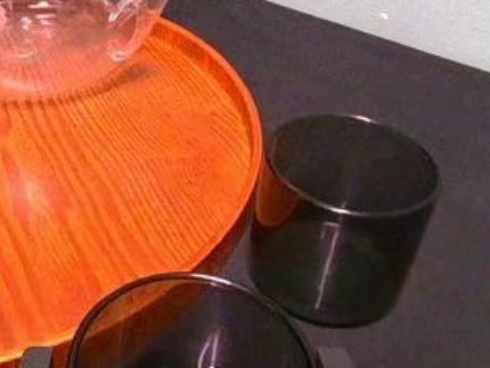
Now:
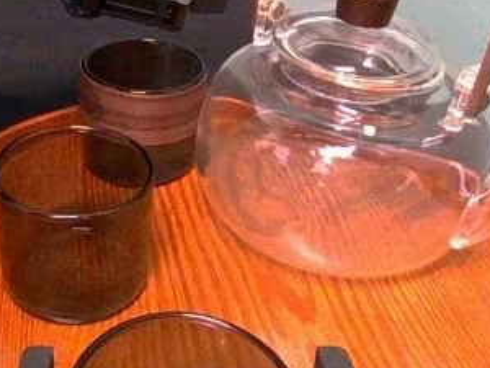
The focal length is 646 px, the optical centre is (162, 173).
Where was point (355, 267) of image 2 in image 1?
[39, 88]
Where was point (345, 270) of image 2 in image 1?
[32, 92]
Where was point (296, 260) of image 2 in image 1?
out of view
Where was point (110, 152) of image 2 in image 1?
out of view
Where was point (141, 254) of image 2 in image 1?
out of view
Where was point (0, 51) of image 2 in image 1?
out of view
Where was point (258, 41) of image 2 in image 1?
out of view
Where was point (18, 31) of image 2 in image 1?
out of view
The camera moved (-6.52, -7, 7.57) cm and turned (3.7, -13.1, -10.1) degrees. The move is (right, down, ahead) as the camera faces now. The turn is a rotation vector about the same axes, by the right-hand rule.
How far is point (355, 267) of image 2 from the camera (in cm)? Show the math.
Same point in image 1: (39, 88)
Lens distortion: small
With the camera's turn undone = (39, 88) rotated by (-3.7, 13.1, 10.1) degrees = (201, 124)
Shift in x = 201 - 355 = -154 px
Pixels from centre = 201 - 162 = 39 px
Depth = (focal length · move right - pixels from centre · move ahead) / shift = (646 · (-6.52) - 39 · 7.57) / (-154) = (-4211.92 - 295.23) / (-154) = -4507.15 / (-154) = 29.3 cm
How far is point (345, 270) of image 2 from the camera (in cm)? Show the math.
Same point in image 1: (32, 92)
Lens distortion: small
With the camera's turn undone = (32, 92) rotated by (-3.7, 13.1, 10.1) degrees = (193, 127)
Shift in x = 193 - 345 = -152 px
Pixels from centre = 193 - 162 = 31 px
Depth = (focal length · move right - pixels from centre · move ahead) / shift = (646 · (-6.52) - 31 · 7.57) / (-152) = (-4211.92 - 234.67) / (-152) = -4446.59 / (-152) = 29.3 cm
